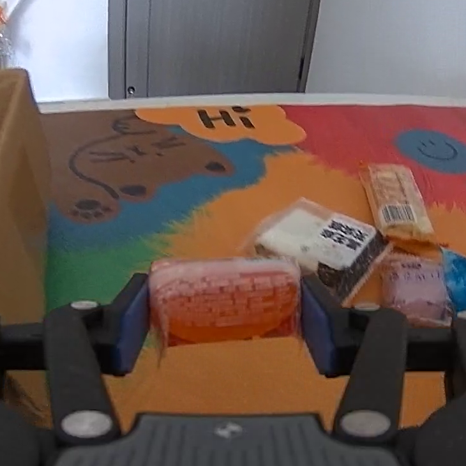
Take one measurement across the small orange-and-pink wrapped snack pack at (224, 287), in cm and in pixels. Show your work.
Physical size ≈ 2.5 cm
Opposite edges: (223, 259), (227, 341)
Apparent size = √((227 − 223)² + (341 − 259)²) = 82 px
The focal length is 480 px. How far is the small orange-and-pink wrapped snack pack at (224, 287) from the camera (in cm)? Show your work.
Depth = focal length × physical size ÷ apparent size = 480 × 2.5 ÷ 82 = 14.6 cm
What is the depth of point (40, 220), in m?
0.242
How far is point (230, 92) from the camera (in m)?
2.022
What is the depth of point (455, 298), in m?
0.246
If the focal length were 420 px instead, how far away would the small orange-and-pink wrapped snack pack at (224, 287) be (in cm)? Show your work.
Depth = focal length × physical size ÷ apparent size = 420 × 2.5 ÷ 82 = 12.8 cm
